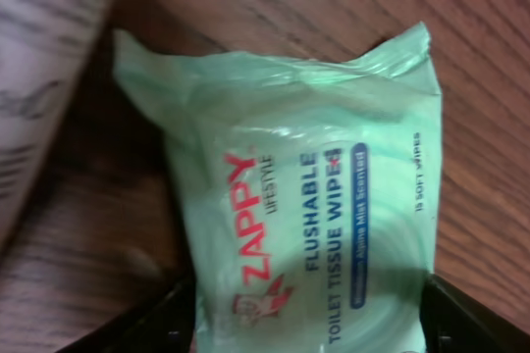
(1) Give me the in-plane correction for aiming the gripper at the pale green printed packet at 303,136.
Solution: 0.0 cm to the left; 5.0 cm up.
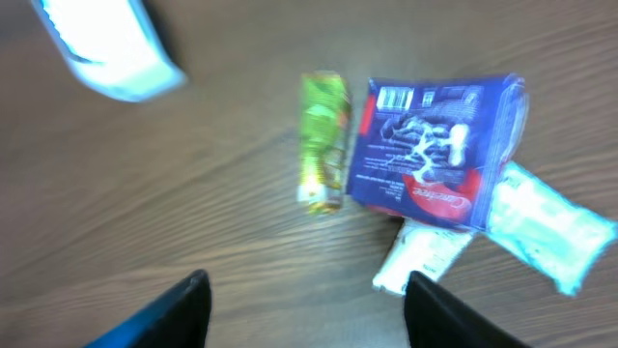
(2) Give me the in-plane correction for aiming the gripper at the barcode at 396,96.
Solution: 7.8 cm to the right; 1.8 cm up.
